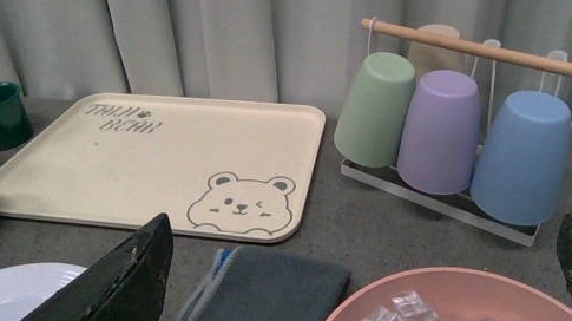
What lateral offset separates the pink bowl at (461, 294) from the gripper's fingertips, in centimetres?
Should be 9 cm to the right.

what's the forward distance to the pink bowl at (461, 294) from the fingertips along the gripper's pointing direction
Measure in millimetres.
It's 146 mm.

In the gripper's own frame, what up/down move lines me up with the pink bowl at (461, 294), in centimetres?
It's 20 cm down.

